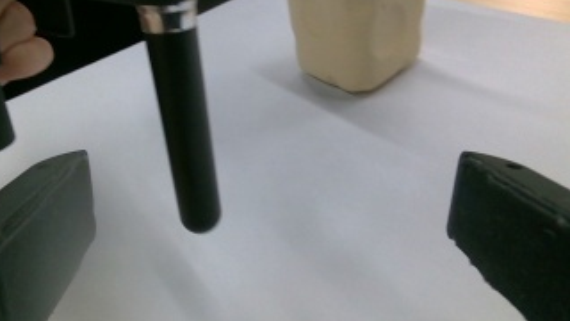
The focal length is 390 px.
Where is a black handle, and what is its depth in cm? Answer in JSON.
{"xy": [171, 47], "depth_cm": 11.0}
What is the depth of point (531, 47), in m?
0.30
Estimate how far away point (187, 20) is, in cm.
10.6
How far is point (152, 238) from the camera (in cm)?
24.4
